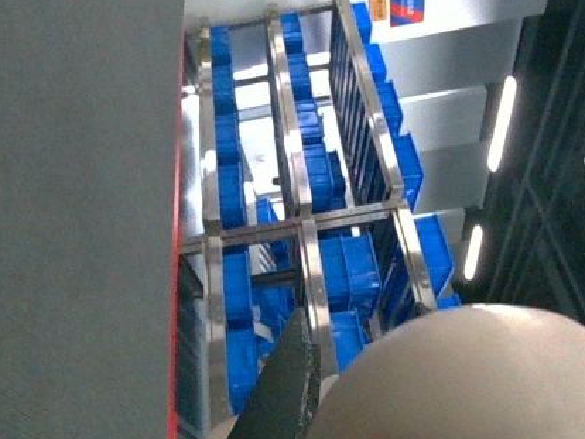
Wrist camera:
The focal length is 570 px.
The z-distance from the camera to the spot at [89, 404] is 47.1 centimetres.
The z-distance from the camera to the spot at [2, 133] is 39.5 centimetres.
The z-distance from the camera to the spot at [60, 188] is 47.4 centimetres.
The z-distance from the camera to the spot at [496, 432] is 7.1 centimetres.
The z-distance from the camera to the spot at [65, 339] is 44.6 centimetres.
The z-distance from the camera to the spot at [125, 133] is 67.0 centimetres.
